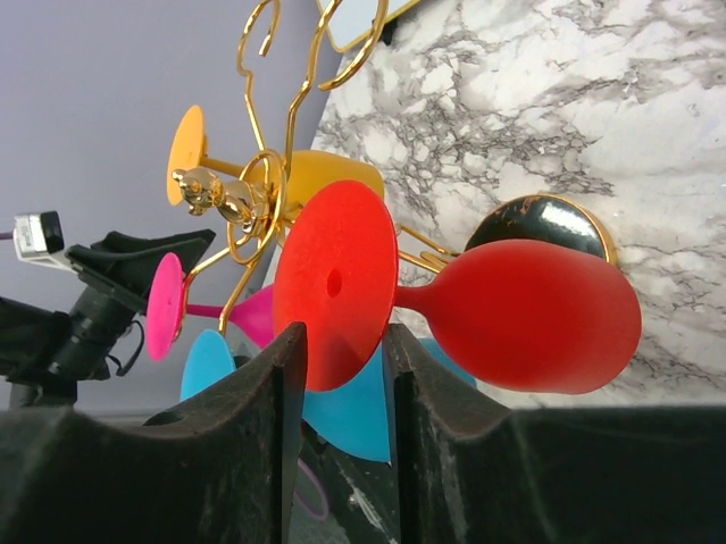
- How far is the spot at (x=285, y=320) from where the picture was taken? Use cm. No need to be exact. Format: JSON
- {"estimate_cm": 18}
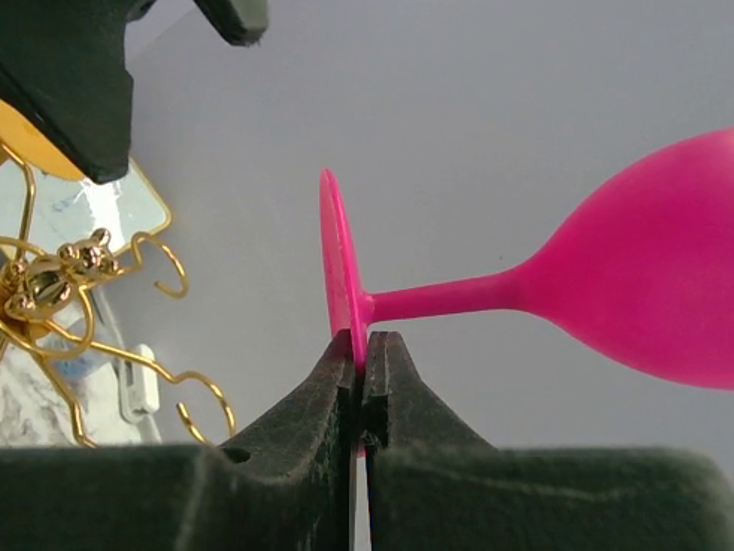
- How far is the spot at (x=604, y=100) from where the picture was taken? Use cm. No need to be exact. Format: JSON
- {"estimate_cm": 66}
